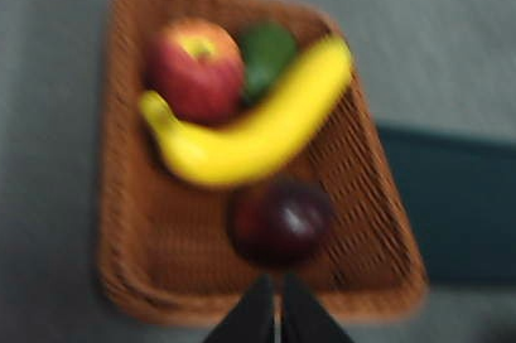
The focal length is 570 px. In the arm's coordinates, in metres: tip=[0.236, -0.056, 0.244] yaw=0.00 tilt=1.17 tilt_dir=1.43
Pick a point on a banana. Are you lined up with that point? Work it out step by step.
Banana: pixel (250, 134)
Where the gripper would land if lowered straight down: below the image
Gap right in the image ~ 0.032 m
Gap up in the image ~ 0.223 m
Image right, in the arm's axes = (cos(yaw), sin(yaw)) = (cos(0.00), sin(0.00)) = (1.000, 0.000)
Image up, in the arm's axes = (-sin(yaw), cos(yaw)) = (0.000, 1.000)
Move = gap right * image right + gap up * image up = 0.032 * (1.000, 0.000) + 0.223 * (0.000, 1.000) = (0.032, 0.223) m
Target = tip + move = (0.236, -0.056) + (0.032, 0.223) = (0.268, 0.167) m
Length of the move = sqrt(0.032**2 + 0.223**2) = 0.225 m
Lined up (within 0.02 m)? 0.225 >= 0.02, so no
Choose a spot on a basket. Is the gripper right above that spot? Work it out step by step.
Basket: pixel (129, 228)
Where the gripper would land if lowered straight down: below the image
Gap right in the image ~ -0.033 m
Gap up in the image ~ 0.126 m
Image right, in the arm's axes = (cos(yaw), sin(yaw)) = (cos(0.00), sin(0.00)) = (1.000, 0.000)
Image up, in the arm's axes = (-sin(yaw), cos(yaw)) = (0.000, 1.000)
Move = gap right * image right + gap up * image up = -0.033 * (1.000, 0.000) + 0.126 * (0.000, 1.000) = (-0.033, 0.126) m
Target = tip + move = (0.236, -0.056) + (-0.033, 0.126) = (0.203, 0.070) m
Length of the move = sqrt((-0.033)**2 + 0.126**2) = 0.130 m
Lined up (within 0.02 m)? 0.130 >= 0.02, so no
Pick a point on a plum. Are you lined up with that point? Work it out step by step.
Plum: pixel (281, 221)
Where the gripper would land if lowered straight down: below the image
Gap right in the image ~ 0.052 m
Gap up in the image ~ 0.145 m
Image right, in the arm's axes = (cos(yaw), sin(yaw)) = (cos(0.00), sin(0.00)) = (1.000, 0.000)
Image up, in the arm's axes = (-sin(yaw), cos(yaw)) = (0.000, 1.000)
Move = gap right * image right + gap up * image up = 0.052 * (1.000, 0.000) + 0.145 * (0.000, 1.000) = (0.052, 0.145) m
Target = tip + move = (0.236, -0.056) + (0.052, 0.145) = (0.288, 0.089) m
Length of the move = sqrt(0.052**2 + 0.145**2) = 0.154 m
Lined up (within 0.02 m)? 0.154 >= 0.02, so no
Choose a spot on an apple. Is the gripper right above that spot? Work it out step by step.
Apple: pixel (194, 71)
Where the gripper would land if lowered straight down: below the image
Gap right in the image ~ -0.014 m
Gap up in the image ~ 0.246 m
Image right, in the arm's axes = (cos(yaw), sin(yaw)) = (cos(0.00), sin(0.00)) = (1.000, 0.000)
Image up, in the arm's axes = (-sin(yaw), cos(yaw)) = (0.000, 1.000)
Move = gap right * image right + gap up * image up = -0.014 * (1.000, 0.000) + 0.246 * (0.000, 1.000) = (-0.014, 0.246) m
Target = tip + move = (0.236, -0.056) + (-0.014, 0.246) = (0.222, 0.190) m
Length of the move = sqrt((-0.014)**2 + 0.246**2) = 0.246 m
Lined up (within 0.02 m)? 0.246 >= 0.02, so no
